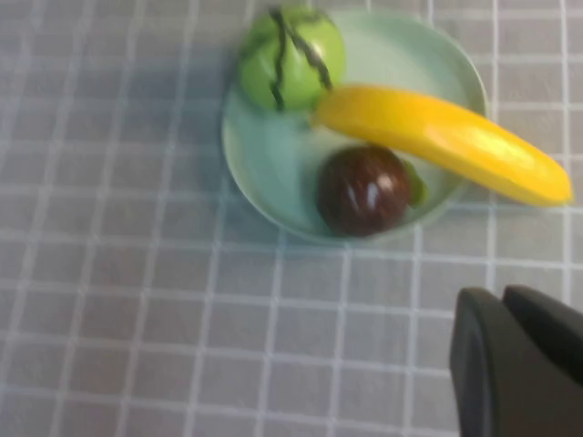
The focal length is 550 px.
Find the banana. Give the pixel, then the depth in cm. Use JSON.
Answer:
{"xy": [442, 140], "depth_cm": 33.2}

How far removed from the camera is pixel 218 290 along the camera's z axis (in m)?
0.401

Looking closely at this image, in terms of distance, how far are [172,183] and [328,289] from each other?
0.478 feet

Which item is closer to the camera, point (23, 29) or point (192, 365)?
point (192, 365)

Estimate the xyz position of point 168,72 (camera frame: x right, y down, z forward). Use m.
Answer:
(-0.099, -0.129, 0.452)

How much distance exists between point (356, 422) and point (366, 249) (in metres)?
0.117

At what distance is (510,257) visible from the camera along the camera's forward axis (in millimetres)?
379

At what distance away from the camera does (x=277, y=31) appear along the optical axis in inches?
14.18

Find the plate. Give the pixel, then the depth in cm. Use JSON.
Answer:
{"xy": [265, 165], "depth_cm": 41.6}

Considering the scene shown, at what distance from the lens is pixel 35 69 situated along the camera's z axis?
18.48 inches

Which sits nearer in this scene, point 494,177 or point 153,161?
point 494,177

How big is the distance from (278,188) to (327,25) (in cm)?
11.8

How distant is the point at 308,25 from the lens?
0.362m

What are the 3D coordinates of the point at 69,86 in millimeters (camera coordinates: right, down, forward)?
(-182, -119, 461)

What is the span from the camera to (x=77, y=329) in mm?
408

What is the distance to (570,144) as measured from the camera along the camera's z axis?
15.47 inches

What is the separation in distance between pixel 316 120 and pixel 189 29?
16.1cm

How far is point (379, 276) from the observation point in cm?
38.7
